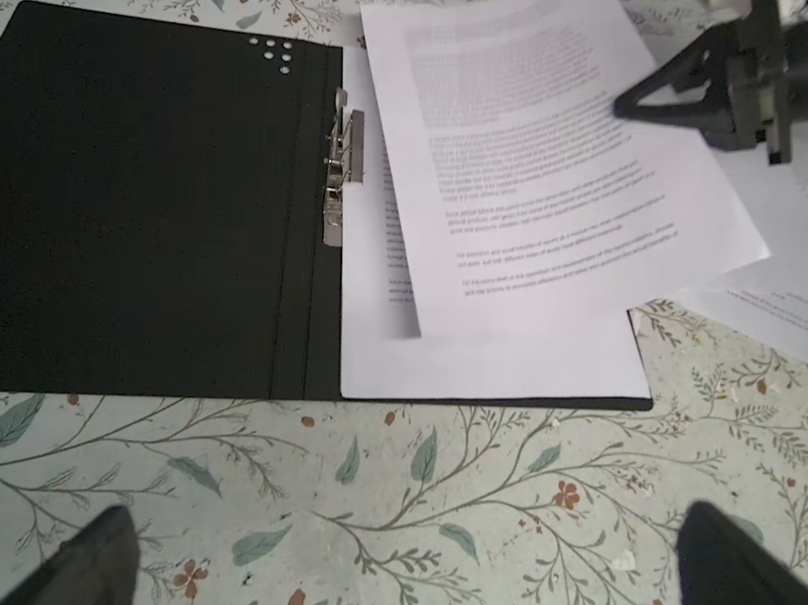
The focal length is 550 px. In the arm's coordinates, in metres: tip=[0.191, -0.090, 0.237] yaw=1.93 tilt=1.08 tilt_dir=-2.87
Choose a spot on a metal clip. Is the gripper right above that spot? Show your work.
Metal clip: at (342, 175)
Going straight down, the gripper lands at: (327, 603)
Error right in the picture ≈ -0.008 m, ignoring height (the point only appears right of the landing spot because of the viewpoint)
Error up in the picture ≈ 0.257 m
Picture right, in the arm's axes = (cos(yaw), sin(yaw)) = (cos(1.93), sin(1.93)) = (-0.352, 0.936)
Picture up, in the arm's axes = (-sin(yaw), cos(yaw)) = (-0.936, -0.352)
Move = error right · picture right + error up · picture up = -0.008 · (-0.352, 0.936) + 0.257 · (-0.936, -0.352) = (-0.238, -0.098) m
New position = tip + move = (0.191, -0.090) + (-0.238, -0.098) = (-0.047, -0.188) m
Distance to move = √((-0.238)² + (-0.098)²) = 0.257 m
Lined up (within 0.02 m)? 0.257 ≥ 0.02, so no
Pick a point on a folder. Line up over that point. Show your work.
Folder: at (80, 207)
Going straight down, the gripper lands at: (327, 603)
Error right in the picture ≈ -0.181 m
Error up in the picture ≈ 0.209 m
Picture right, in the arm's axes = (cos(yaw), sin(yaw)) = (cos(1.93), sin(1.93)) = (-0.352, 0.936)
Picture up, in the arm's axes = (-sin(yaw), cos(yaw)) = (-0.936, -0.352)
Move = error right · picture right + error up · picture up = -0.181 · (-0.352, 0.936) + 0.209 · (-0.936, -0.352) = (-0.132, -0.243) m
New position = tip + move = (0.191, -0.090) + (-0.132, -0.243) = (0.059, -0.333) m
Distance to move = √((-0.132)² + (-0.243)²) = 0.277 m
Lined up to begin with (within 0.02 m)? 0.277 ≥ 0.02, so no
